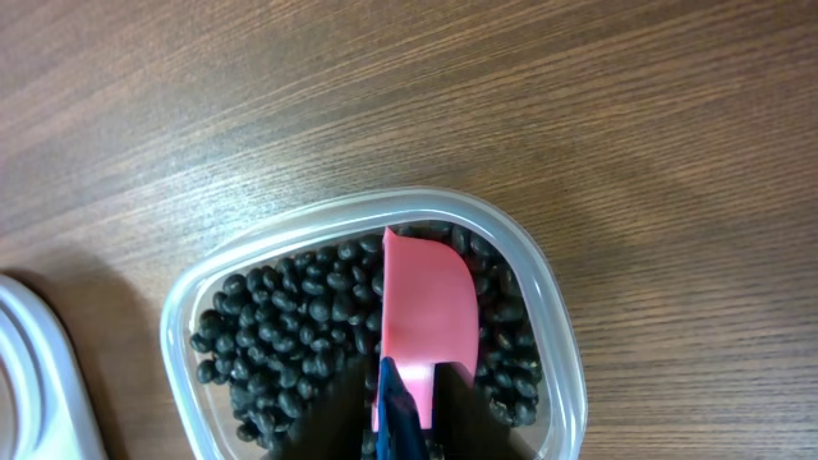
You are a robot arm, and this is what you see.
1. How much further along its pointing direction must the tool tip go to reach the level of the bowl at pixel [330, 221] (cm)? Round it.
6
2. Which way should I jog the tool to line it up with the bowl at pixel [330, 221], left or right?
left
